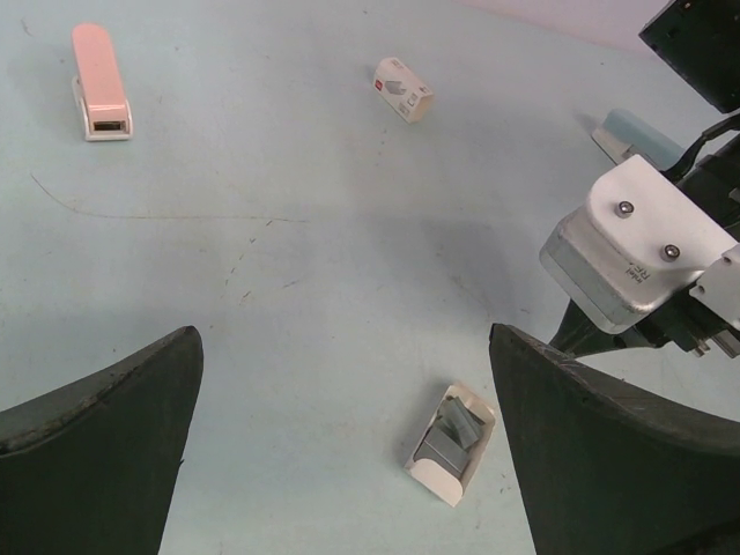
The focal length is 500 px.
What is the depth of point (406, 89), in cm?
42.9
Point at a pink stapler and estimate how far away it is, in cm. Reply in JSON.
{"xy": [97, 86], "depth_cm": 29.6}
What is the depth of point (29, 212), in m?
0.272
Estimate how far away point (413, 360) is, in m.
0.304
